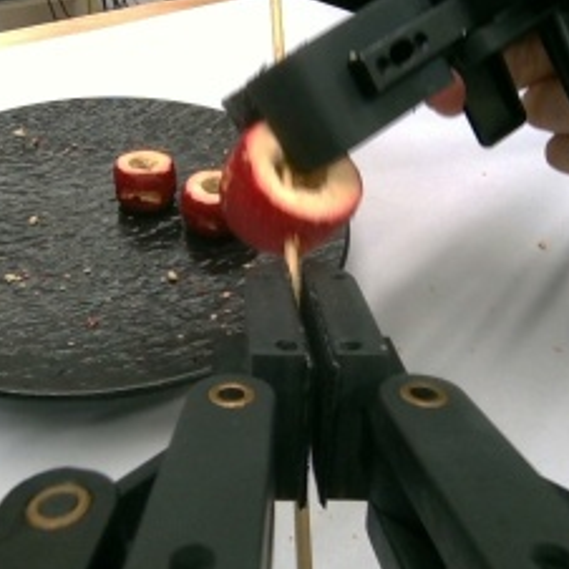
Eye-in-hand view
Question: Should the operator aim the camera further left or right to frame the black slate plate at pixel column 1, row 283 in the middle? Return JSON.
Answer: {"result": "left"}

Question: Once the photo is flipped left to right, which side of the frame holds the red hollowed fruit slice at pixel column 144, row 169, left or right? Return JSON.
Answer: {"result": "right"}

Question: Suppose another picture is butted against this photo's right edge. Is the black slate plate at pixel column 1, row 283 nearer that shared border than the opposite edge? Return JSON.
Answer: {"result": "no"}

